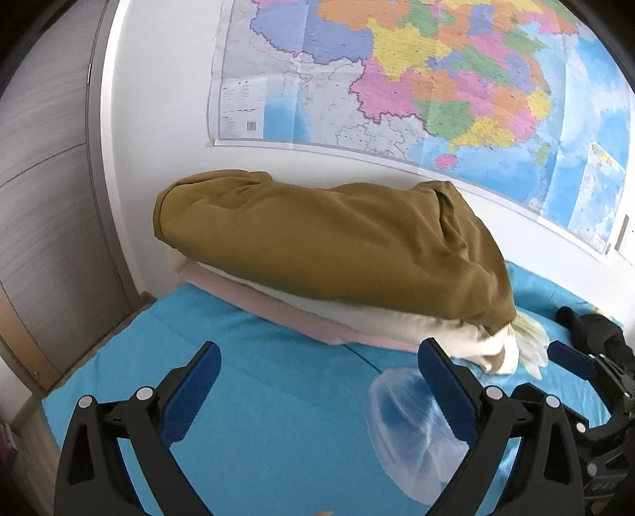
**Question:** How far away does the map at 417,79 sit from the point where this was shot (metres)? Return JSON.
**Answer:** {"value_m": 0.317}

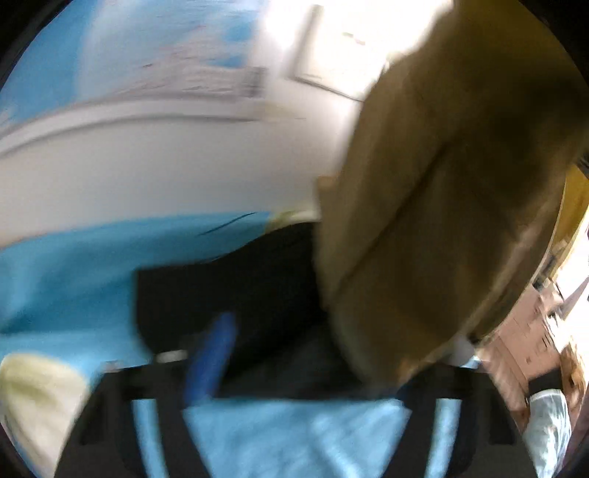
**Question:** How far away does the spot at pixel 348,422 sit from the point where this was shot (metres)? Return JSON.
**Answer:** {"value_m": 0.126}

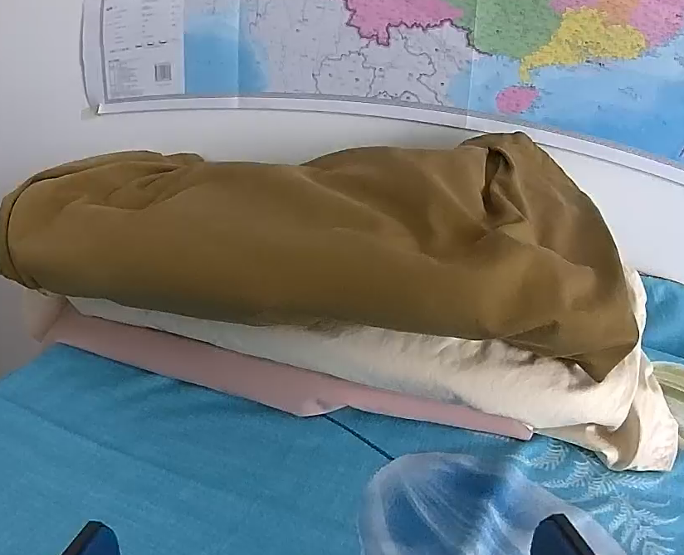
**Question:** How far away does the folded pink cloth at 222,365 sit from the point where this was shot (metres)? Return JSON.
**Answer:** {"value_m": 0.347}

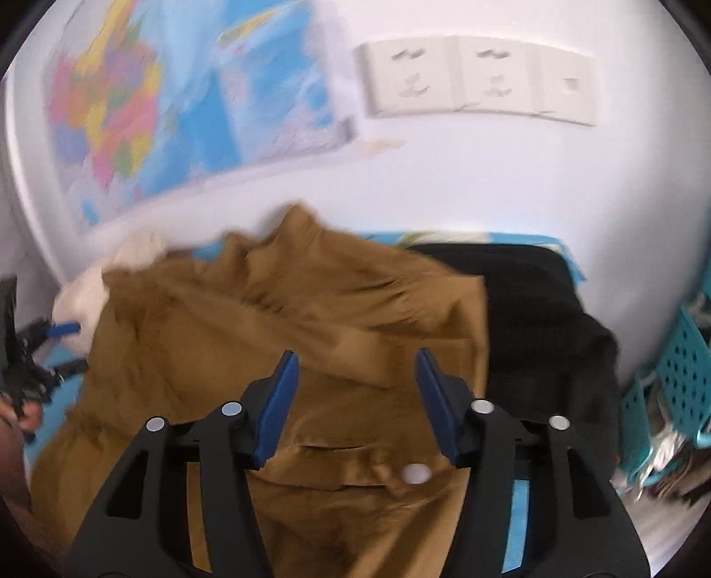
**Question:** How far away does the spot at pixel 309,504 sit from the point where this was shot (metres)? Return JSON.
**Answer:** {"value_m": 0.124}

